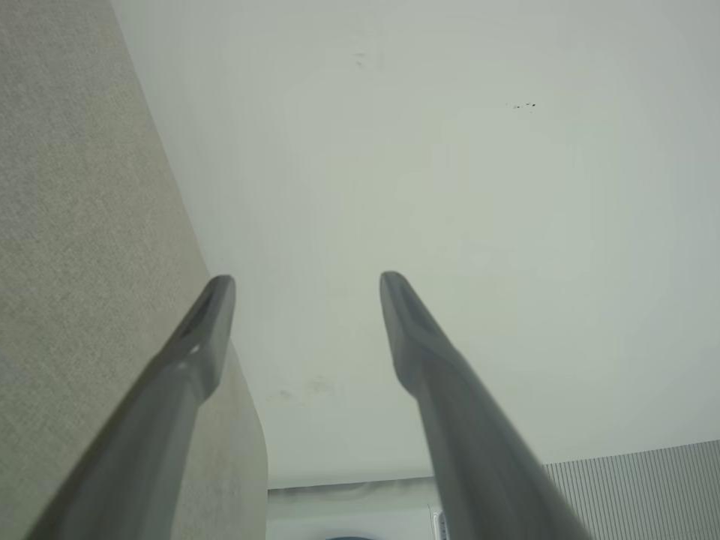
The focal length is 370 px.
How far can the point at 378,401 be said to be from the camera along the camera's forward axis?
0.983 metres

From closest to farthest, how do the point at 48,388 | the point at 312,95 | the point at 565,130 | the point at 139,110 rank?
the point at 48,388
the point at 139,110
the point at 312,95
the point at 565,130

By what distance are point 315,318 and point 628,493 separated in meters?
1.082

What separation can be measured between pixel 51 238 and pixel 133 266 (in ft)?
0.266

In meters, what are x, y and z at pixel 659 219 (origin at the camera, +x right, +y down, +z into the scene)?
(0.601, -0.102, 0.772)

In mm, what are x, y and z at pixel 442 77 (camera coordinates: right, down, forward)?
(124, -291, 554)

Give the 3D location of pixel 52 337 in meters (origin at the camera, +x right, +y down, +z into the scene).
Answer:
(-0.167, 0.037, 0.181)

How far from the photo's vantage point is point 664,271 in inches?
33.57

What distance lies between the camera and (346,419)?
101.3cm

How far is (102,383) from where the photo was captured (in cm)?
21.7

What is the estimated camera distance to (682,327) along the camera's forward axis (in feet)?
3.038

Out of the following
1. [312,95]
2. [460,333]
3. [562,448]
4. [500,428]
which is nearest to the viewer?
[500,428]

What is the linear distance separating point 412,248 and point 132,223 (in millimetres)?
530

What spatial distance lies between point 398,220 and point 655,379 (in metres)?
0.814

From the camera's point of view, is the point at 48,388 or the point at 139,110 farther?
the point at 139,110

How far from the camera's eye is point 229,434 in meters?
0.441

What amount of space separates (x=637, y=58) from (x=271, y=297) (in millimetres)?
746

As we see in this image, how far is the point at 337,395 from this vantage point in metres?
0.948

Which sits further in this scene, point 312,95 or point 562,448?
point 562,448

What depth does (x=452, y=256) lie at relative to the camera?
0.750 meters

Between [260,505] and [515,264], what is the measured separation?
2.103ft

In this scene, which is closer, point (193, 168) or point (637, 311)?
point (193, 168)

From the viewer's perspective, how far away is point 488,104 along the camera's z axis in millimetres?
589
